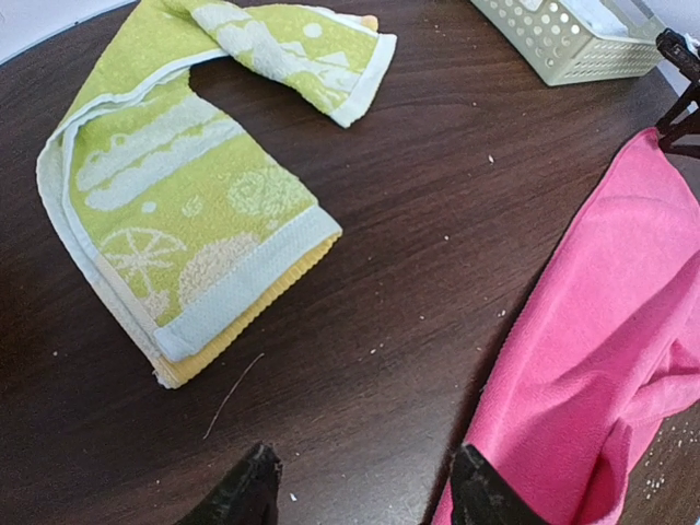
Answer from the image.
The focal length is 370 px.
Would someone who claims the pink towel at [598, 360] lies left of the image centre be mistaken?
Yes.
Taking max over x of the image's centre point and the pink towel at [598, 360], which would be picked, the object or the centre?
The object.
